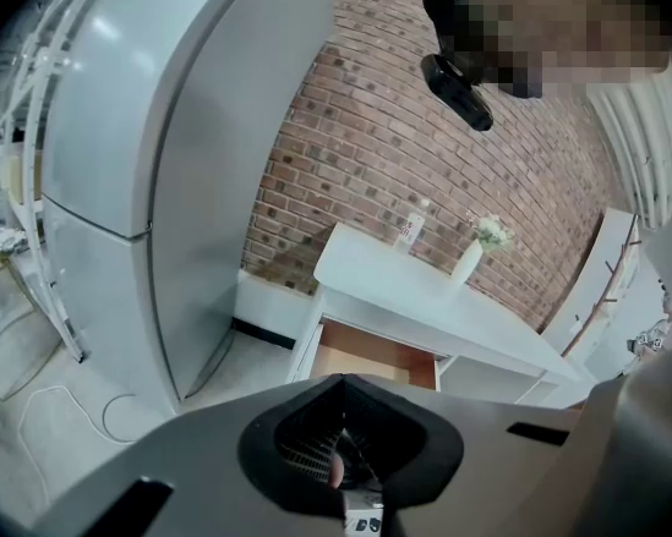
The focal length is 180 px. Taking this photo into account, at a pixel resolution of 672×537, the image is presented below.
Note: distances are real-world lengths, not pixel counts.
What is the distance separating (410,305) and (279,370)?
2.763 ft

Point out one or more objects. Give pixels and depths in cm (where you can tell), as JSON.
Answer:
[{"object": "brick wall", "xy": [375, 133], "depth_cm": 64.6}, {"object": "tall white cabinet", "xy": [131, 158]}, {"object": "vase", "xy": [473, 256], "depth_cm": 65.2}]

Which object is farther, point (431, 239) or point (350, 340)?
point (431, 239)

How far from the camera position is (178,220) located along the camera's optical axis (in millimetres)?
307

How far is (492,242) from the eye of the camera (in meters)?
0.596

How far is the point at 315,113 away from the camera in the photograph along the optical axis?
0.619m

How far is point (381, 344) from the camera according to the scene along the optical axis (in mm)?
347

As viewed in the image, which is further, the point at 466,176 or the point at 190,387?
the point at 466,176

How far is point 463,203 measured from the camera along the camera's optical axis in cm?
72.6

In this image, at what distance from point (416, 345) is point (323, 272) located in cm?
24.6

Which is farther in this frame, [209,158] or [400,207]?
[400,207]

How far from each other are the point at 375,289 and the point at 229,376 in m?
0.844

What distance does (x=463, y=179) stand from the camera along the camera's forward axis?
68.8 centimetres

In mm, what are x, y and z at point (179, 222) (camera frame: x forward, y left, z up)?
(313, 320, 101)

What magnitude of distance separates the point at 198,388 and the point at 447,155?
4.726ft

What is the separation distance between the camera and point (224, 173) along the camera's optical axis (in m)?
0.409

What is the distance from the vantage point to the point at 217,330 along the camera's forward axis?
2.336 ft

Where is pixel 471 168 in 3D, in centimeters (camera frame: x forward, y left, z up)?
(66.7, -59.9, 46.2)
